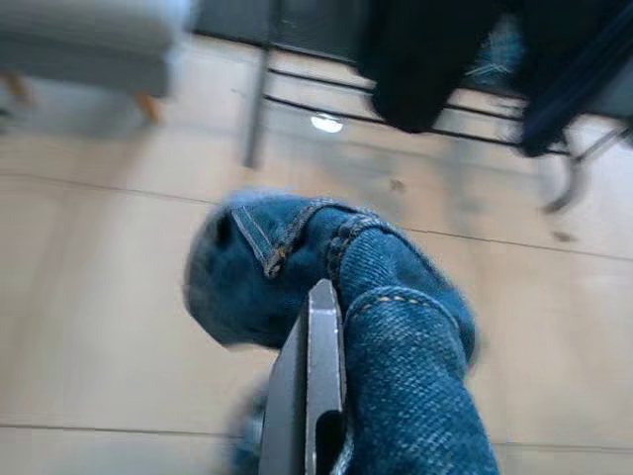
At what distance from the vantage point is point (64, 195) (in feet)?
2.998

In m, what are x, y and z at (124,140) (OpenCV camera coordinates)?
(-0.484, -0.239, 0.998)

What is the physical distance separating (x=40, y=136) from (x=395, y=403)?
3.755ft

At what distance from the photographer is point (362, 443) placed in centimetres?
6.7

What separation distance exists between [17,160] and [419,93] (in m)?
0.921

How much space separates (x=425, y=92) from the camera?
868 millimetres

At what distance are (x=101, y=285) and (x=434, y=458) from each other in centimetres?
93.9

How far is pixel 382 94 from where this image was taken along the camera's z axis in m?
0.908

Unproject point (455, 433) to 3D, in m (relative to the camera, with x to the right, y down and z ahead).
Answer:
(0.022, 0.032, 0.064)

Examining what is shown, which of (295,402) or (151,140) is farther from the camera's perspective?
(151,140)

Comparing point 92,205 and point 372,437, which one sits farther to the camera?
point 92,205

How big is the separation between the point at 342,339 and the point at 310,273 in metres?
0.046

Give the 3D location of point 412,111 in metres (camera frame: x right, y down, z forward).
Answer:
(0.213, -0.282, 0.910)

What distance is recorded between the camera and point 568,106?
0.924 metres

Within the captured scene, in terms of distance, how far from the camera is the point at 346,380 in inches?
3.01

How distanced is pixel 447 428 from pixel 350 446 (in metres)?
0.016

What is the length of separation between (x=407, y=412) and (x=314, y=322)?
0.081 ft

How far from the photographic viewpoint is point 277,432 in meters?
0.073

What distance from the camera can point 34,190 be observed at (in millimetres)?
904

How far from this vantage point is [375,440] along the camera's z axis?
66mm

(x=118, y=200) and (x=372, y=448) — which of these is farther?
(x=118, y=200)

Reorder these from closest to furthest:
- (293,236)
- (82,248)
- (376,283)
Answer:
(376,283)
(293,236)
(82,248)

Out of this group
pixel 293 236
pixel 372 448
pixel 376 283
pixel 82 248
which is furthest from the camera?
pixel 82 248
